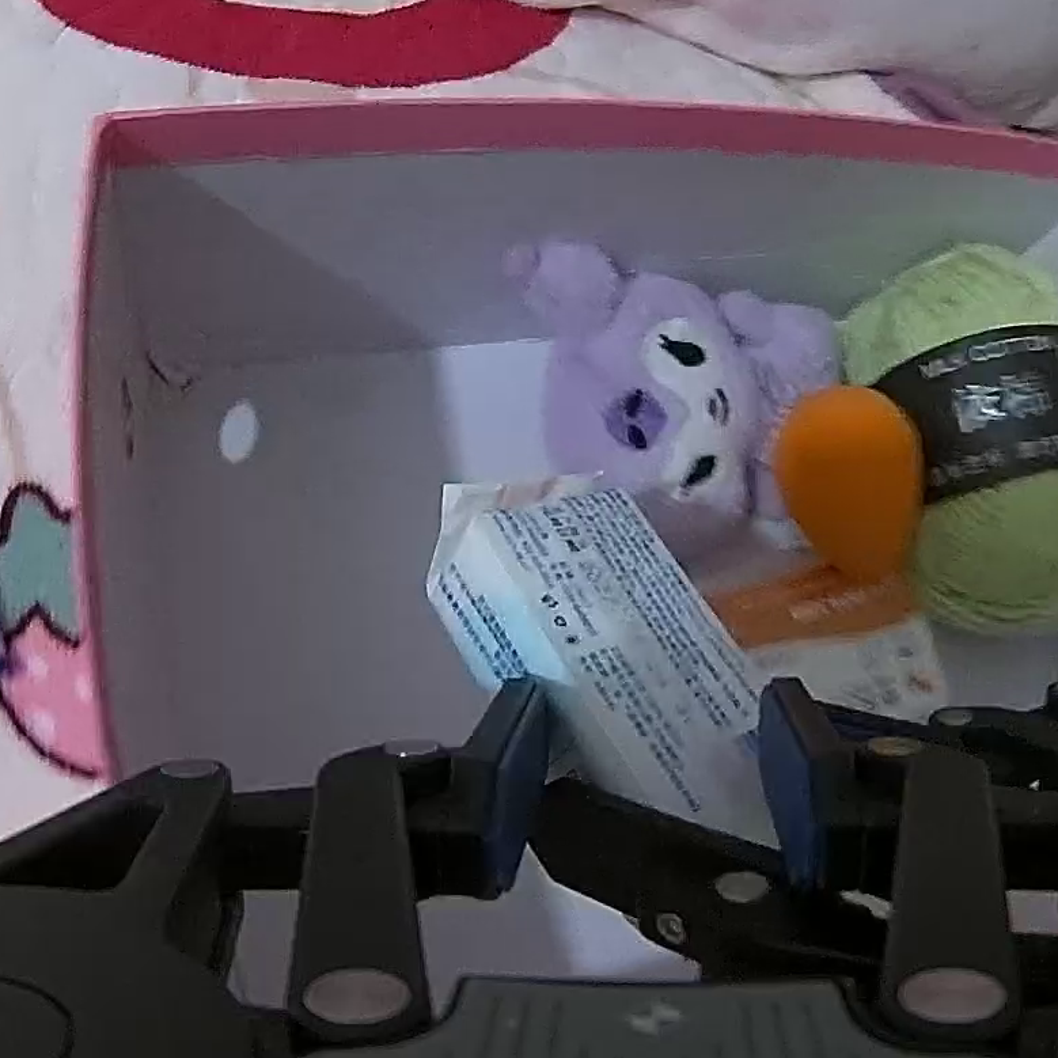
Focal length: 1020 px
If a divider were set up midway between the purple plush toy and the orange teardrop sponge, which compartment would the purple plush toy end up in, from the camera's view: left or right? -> left
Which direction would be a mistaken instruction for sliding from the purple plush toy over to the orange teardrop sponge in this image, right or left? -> left
